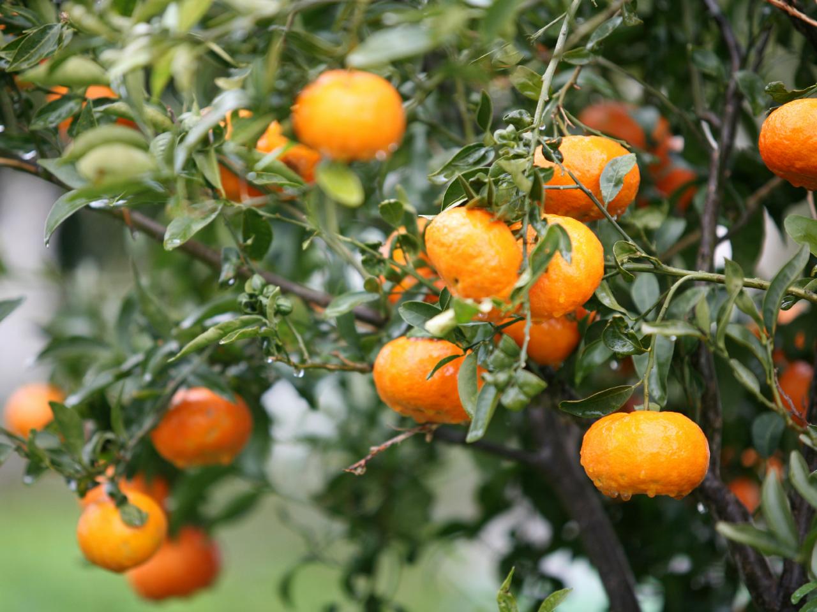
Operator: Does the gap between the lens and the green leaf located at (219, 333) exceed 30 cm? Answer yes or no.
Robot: Yes
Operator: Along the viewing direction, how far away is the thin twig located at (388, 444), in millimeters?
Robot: Around 574 mm.
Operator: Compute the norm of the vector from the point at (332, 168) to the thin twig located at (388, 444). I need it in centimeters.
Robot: Somewhere around 17.2 cm.
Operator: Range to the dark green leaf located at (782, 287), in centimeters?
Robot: Depth: 50.5 cm.
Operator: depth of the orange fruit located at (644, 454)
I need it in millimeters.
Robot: About 514 mm from the camera.
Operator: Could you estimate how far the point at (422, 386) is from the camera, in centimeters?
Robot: 56.0 cm, roughly.
